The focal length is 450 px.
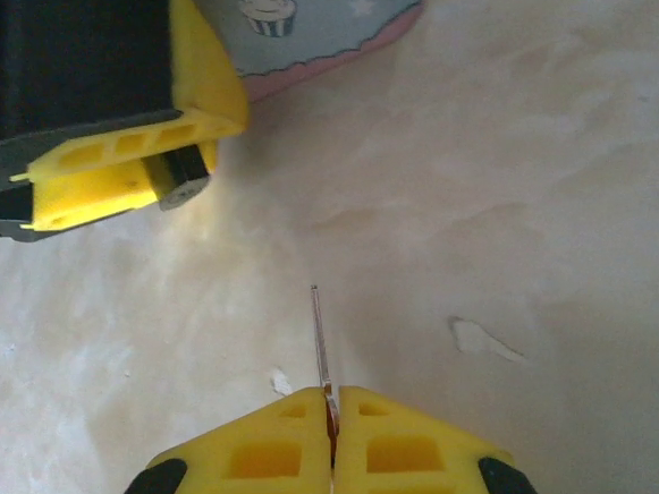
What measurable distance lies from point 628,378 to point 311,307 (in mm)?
72

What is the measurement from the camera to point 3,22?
0.301 feet

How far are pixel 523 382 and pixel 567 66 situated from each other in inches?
2.80

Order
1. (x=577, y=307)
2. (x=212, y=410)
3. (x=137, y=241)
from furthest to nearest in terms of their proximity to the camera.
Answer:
1. (x=137, y=241)
2. (x=212, y=410)
3. (x=577, y=307)

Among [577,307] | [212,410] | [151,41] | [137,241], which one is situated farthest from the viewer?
[137,241]

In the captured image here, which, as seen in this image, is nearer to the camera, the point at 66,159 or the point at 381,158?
the point at 66,159

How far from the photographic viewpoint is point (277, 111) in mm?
158

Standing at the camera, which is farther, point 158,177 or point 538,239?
point 158,177

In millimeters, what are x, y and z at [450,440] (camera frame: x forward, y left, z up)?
(70, -19, -30)

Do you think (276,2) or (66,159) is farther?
(276,2)

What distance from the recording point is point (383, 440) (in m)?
0.07

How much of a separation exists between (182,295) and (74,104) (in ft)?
0.26

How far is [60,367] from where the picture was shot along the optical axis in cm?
18.8

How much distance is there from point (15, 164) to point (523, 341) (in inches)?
4.36

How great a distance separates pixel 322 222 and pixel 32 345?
17.0cm

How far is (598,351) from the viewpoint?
3.18 inches

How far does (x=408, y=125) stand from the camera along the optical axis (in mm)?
122

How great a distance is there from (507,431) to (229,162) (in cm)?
12.6

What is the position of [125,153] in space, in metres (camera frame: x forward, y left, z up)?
(0.108, 0.050, 0.023)

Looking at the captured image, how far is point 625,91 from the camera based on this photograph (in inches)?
3.63

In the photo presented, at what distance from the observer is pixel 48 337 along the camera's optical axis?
204 millimetres

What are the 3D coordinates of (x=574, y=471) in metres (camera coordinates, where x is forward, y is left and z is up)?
(0.077, -0.042, -0.039)

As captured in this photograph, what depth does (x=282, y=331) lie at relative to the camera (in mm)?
124
